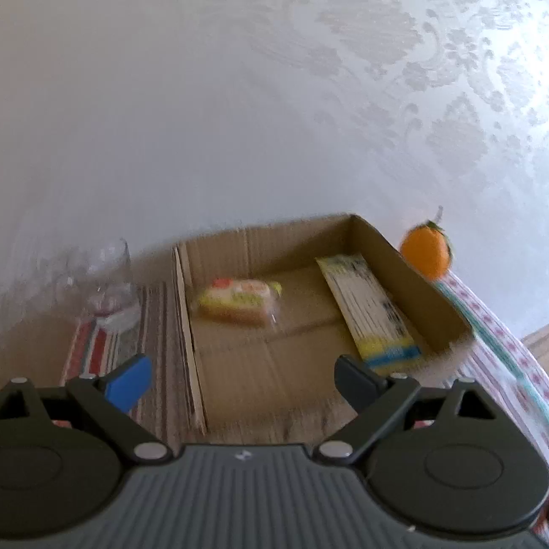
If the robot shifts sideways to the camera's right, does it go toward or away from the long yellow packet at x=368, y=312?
Toward.
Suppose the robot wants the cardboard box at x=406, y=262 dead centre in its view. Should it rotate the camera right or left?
Right.
